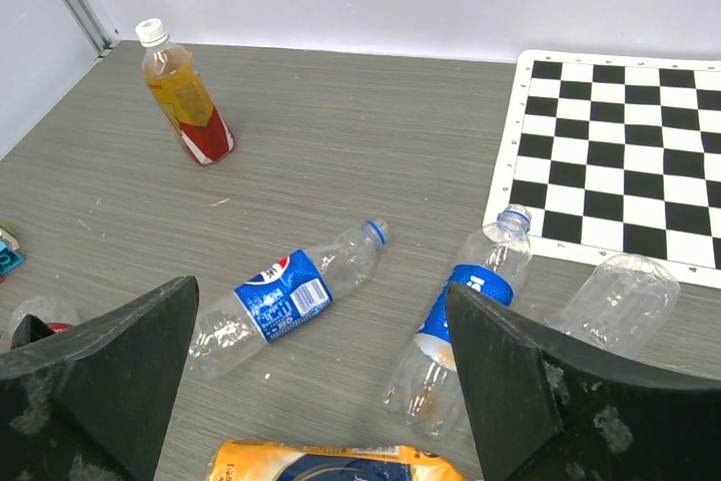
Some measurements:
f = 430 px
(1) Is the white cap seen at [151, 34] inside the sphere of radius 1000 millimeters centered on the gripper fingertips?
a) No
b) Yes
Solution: b
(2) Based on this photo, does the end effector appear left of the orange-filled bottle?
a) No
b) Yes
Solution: a
